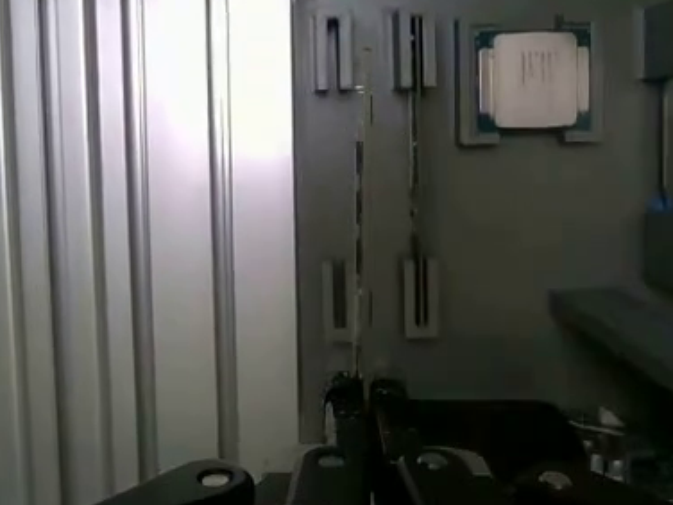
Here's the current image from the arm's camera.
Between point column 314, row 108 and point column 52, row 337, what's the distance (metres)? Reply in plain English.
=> As the crow flies, point column 314, row 108 to point column 52, row 337 is 0.165 metres.
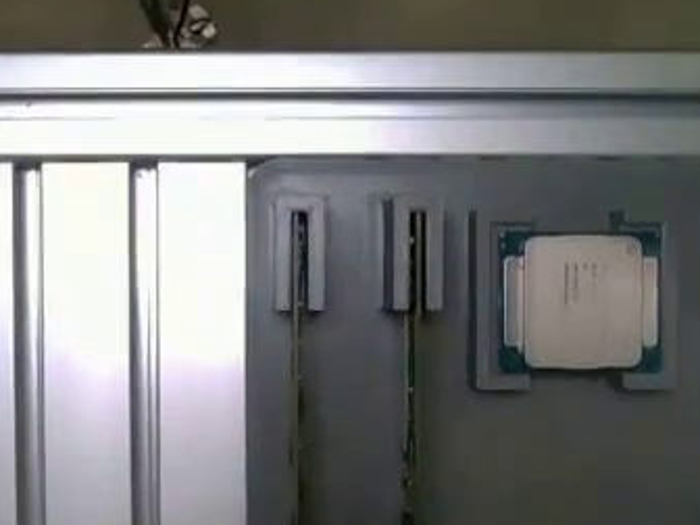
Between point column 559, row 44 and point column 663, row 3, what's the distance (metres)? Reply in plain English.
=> As the crow flies, point column 559, row 44 to point column 663, row 3 is 0.155 metres.
